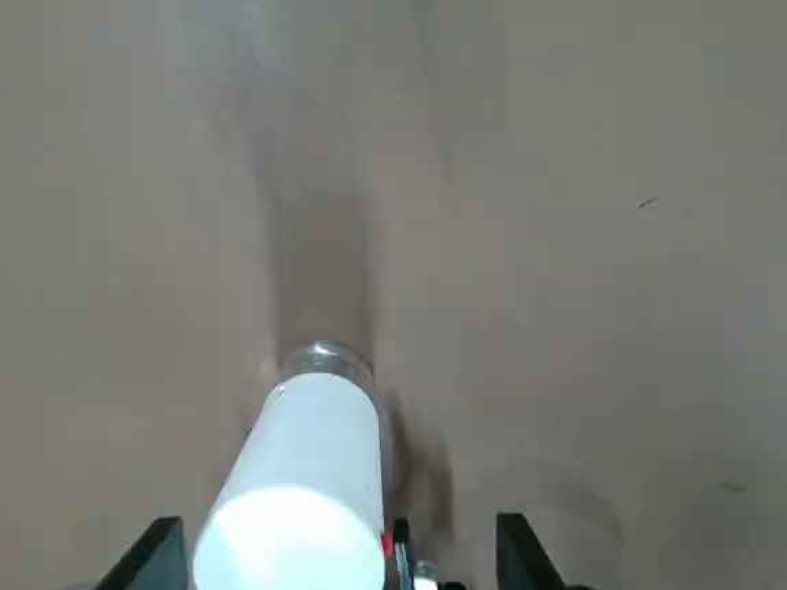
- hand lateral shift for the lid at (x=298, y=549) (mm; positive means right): -14
